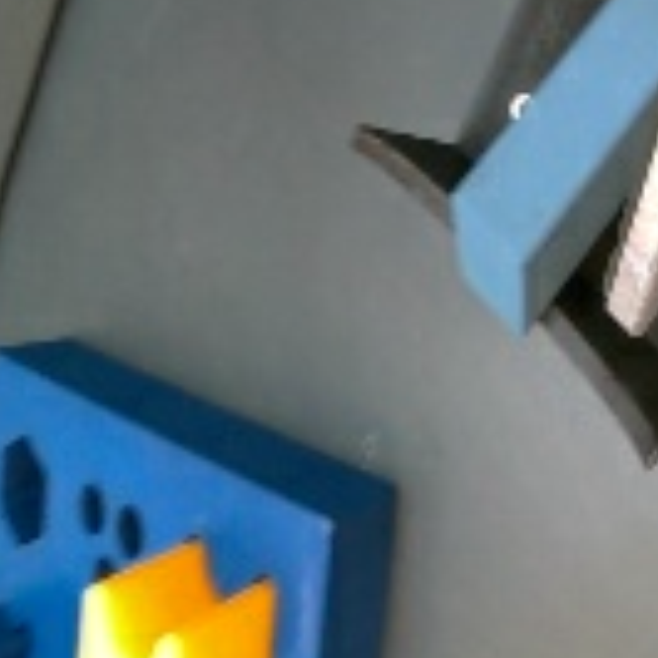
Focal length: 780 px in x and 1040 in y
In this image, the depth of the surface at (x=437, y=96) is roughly 12 in.
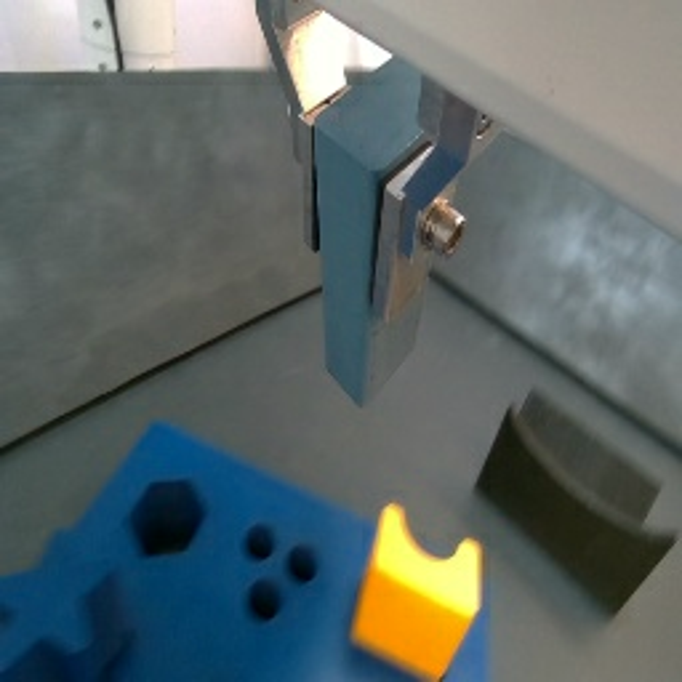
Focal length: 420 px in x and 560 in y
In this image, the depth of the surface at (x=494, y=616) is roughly 12 in.
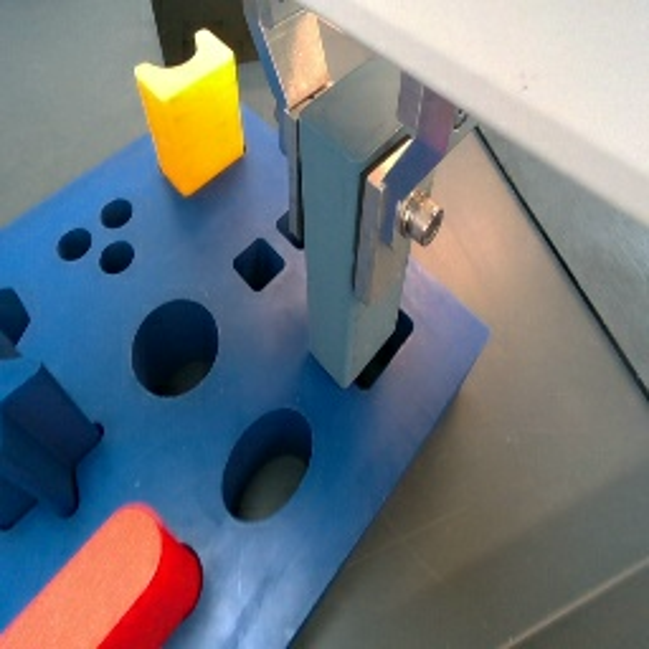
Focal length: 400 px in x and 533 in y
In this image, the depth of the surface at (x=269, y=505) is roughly 8 in.
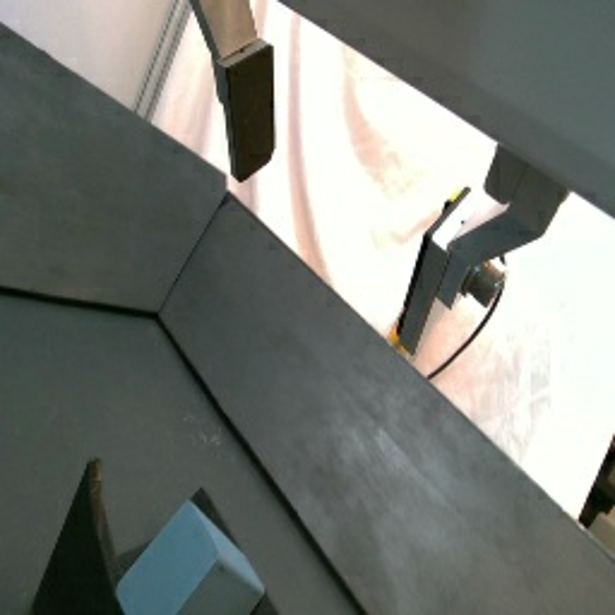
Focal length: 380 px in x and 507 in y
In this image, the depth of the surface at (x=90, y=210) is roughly 17 in.
